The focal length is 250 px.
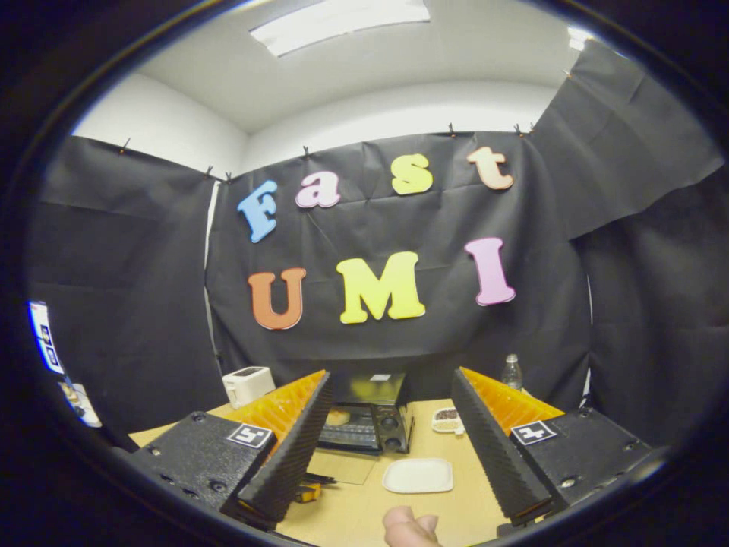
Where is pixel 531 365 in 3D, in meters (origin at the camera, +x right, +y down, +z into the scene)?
(0.677, 0.431, 0.775)

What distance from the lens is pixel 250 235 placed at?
1193 millimetres

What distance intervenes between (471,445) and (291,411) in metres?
0.588

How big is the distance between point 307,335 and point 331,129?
5.481ft

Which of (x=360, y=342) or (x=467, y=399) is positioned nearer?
(x=467, y=399)

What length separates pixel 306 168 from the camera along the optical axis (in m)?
1.227

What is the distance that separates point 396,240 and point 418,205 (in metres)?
0.212

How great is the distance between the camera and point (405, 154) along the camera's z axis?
3.734 ft

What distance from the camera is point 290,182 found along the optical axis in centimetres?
122.5

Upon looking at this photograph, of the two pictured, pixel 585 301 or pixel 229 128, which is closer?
pixel 585 301

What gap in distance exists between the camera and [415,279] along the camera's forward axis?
996 millimetres

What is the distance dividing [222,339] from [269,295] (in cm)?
42.1

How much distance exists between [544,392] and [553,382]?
0.206 ft

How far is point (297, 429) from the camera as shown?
0.084 metres

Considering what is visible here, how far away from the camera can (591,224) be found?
67.2cm

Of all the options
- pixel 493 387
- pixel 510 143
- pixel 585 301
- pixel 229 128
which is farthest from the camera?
pixel 229 128

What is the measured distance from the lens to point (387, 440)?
45.1 cm

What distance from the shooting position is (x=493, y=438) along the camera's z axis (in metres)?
0.068

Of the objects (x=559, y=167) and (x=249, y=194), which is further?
(x=249, y=194)

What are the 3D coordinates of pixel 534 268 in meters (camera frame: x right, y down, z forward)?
(0.726, -0.028, 0.876)

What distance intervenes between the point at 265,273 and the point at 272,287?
89mm

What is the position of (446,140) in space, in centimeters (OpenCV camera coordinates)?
(42.8, -84.1, 111.7)

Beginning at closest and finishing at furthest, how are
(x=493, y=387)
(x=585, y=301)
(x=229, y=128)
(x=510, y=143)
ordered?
(x=493, y=387) < (x=585, y=301) < (x=510, y=143) < (x=229, y=128)
